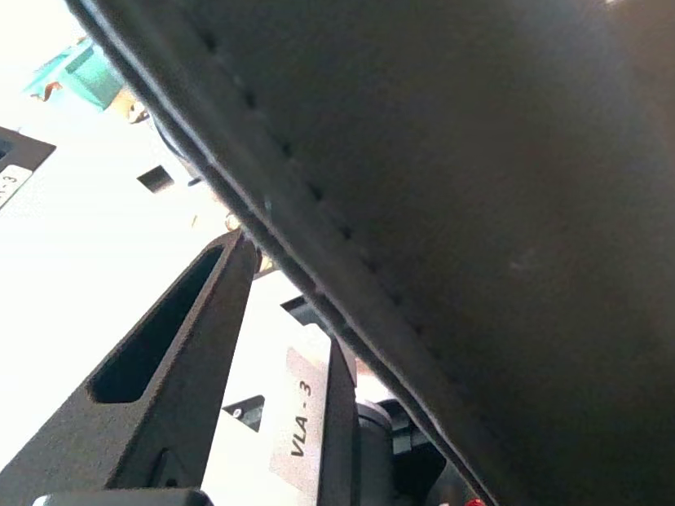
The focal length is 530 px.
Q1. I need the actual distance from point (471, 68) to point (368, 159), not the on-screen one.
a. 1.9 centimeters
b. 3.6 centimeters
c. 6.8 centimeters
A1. a. 1.9 centimeters

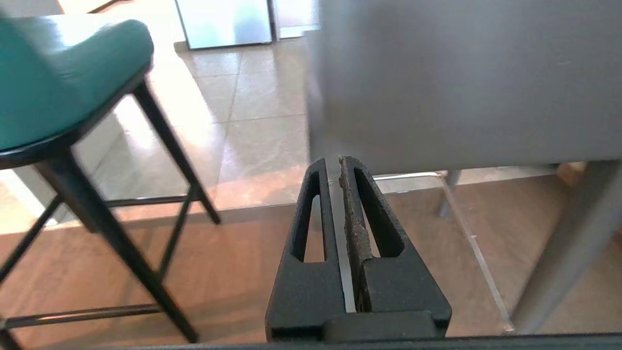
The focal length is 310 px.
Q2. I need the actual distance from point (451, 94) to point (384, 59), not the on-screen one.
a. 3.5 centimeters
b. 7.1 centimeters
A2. b. 7.1 centimeters

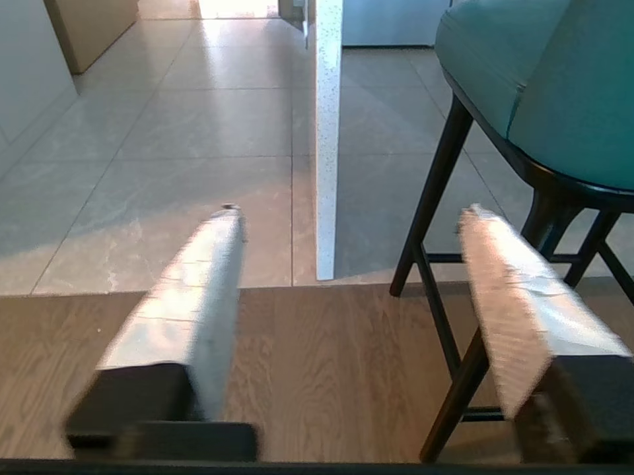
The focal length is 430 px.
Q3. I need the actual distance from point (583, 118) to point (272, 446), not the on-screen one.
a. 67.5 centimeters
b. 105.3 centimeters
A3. a. 67.5 centimeters

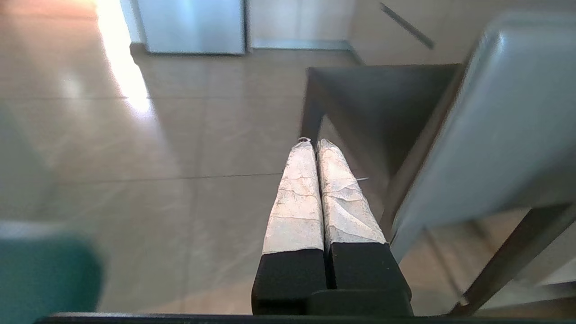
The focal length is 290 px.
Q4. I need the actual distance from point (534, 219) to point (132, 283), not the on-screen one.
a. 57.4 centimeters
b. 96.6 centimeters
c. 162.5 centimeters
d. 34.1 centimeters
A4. b. 96.6 centimeters

